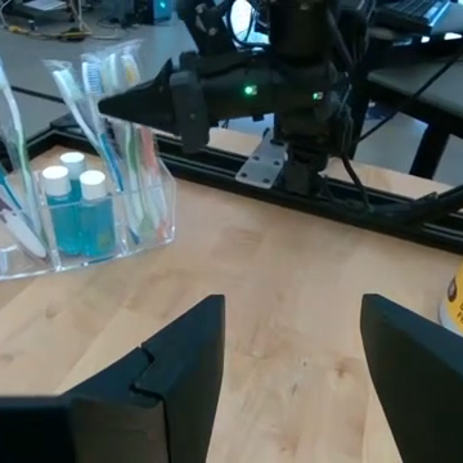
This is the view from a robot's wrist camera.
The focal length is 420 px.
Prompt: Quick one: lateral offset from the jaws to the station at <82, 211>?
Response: left by 17.1 cm

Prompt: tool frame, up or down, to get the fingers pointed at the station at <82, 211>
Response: down

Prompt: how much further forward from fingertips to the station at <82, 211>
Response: approx. 27.9 cm

